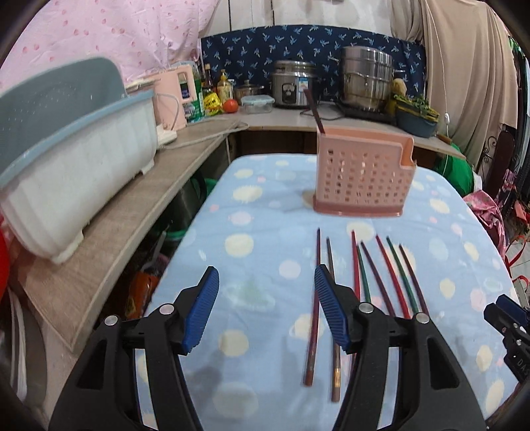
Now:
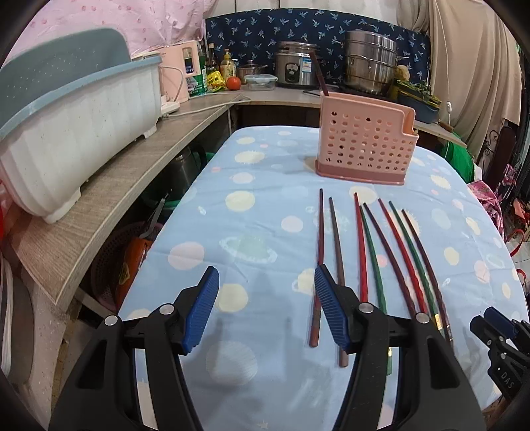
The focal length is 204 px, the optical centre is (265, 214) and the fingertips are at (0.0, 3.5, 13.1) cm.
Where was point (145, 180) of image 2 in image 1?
[145, 227]
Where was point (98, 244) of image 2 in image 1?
[106, 293]
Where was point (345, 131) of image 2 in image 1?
[342, 168]
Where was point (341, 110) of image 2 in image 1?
[337, 148]
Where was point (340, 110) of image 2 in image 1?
[337, 148]
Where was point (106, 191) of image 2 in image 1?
[108, 236]
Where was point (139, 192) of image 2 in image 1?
[141, 239]
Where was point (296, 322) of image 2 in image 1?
[292, 364]
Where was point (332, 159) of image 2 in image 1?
[329, 195]
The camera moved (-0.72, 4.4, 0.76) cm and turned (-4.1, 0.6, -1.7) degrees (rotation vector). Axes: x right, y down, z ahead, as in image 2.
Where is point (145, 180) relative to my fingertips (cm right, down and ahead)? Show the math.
In image 1: (145, 227)
Lens distortion: too large to triangulate
Depth ≈ 26.0 cm
Right of the camera ≈ -17.7 cm
Down from the camera ≈ -5.0 cm
From the fingertips = (right, down, depth) − fingertips = (-17.7, -5.0, 26.0) − (0.0, 3.5, 13.1) = (-17.7, -8.5, 12.9) cm
Between the fingers? no
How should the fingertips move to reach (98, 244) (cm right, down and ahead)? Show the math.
In image 1: (106, 293)
Lens distortion: too large to triangulate
Depth ≈ 17.8 cm
Right of the camera ≈ -19.6 cm
Down from the camera ≈ 3.5 cm
From the fingertips = (right, down, depth) − fingertips = (-19.6, 3.5, 17.8) − (0.0, 3.5, 13.1) = (-19.6, 0.0, 4.7) cm
Between the fingers? no
